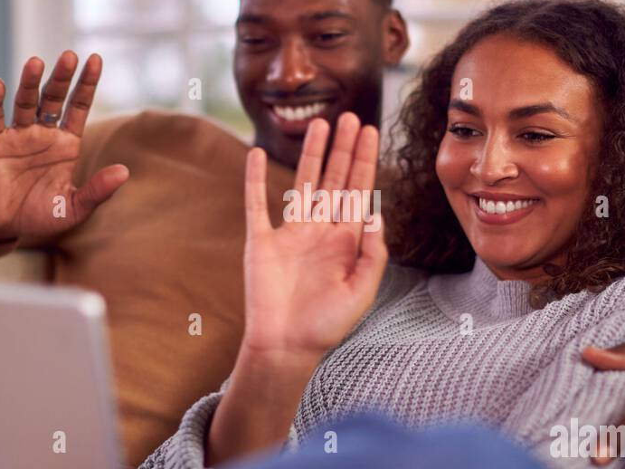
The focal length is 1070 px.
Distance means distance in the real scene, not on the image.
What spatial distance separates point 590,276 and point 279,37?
750 millimetres

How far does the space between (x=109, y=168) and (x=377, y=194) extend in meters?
0.40

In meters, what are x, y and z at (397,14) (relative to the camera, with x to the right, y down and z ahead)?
(0.15, -0.39, 1.89)

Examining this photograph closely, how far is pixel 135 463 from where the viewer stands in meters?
1.49

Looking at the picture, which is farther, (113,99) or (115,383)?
(113,99)

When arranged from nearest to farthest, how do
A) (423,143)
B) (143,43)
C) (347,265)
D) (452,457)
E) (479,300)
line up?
(452,457) → (347,265) → (479,300) → (423,143) → (143,43)

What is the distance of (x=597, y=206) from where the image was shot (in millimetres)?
1284

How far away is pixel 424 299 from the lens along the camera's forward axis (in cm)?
142

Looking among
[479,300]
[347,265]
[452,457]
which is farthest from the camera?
[479,300]

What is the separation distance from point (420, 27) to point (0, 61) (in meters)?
1.18

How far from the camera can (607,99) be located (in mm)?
1325

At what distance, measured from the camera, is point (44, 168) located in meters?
1.55

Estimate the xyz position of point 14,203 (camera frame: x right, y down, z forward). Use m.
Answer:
(-0.42, -0.04, 1.51)

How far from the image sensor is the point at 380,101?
1863mm

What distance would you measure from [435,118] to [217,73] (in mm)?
1426

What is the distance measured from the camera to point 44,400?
71 centimetres

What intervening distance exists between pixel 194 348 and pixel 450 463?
872mm

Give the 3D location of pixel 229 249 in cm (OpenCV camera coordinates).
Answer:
(-12, 2, 161)

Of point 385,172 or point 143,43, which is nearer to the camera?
point 385,172

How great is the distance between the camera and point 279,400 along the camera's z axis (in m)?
1.08

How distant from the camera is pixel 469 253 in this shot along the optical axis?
5.07 feet

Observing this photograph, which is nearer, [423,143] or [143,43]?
[423,143]

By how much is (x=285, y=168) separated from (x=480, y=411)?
2.43 feet
